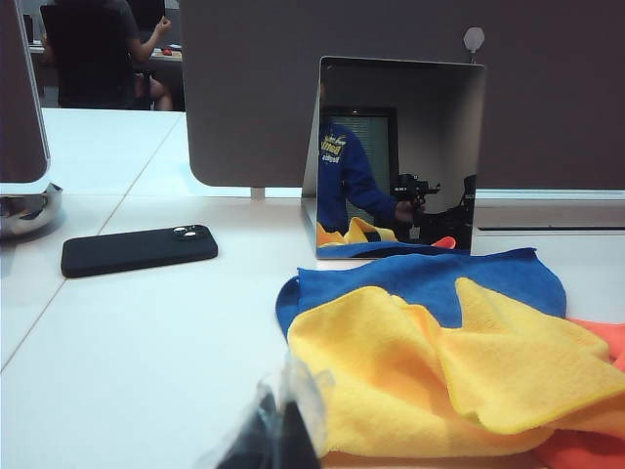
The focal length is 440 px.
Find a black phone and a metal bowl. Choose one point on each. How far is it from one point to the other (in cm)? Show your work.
Black phone: pixel (187, 243), depth ≈ 52.3 cm
Metal bowl: pixel (24, 214), depth ≈ 51.7 cm
Difference in the image plane ≈ 19.0 cm
Depth difference = 52.3 - 51.7 = 0.6 cm
Straight-line distance = √(difference in the image plane² + depth difference²) = √(19.0² + 0.6²) = 19.0 cm
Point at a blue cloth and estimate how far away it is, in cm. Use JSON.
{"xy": [422, 278], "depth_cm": 48.0}
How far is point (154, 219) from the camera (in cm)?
60.7
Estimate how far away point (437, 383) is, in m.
0.30
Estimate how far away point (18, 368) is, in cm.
33.7
